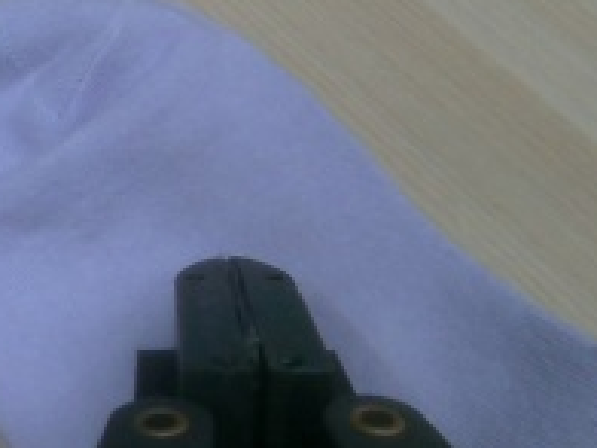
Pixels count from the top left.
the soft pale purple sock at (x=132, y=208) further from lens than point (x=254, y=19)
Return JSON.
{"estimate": false}
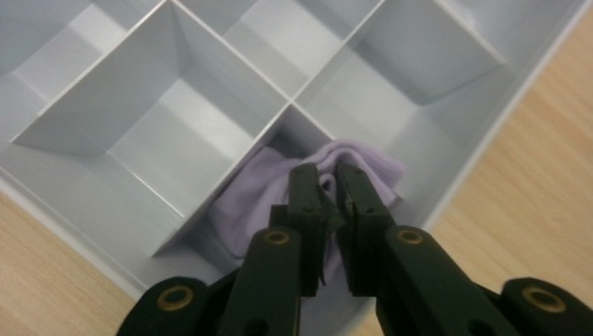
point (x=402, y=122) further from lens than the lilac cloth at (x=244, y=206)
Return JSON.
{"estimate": true}
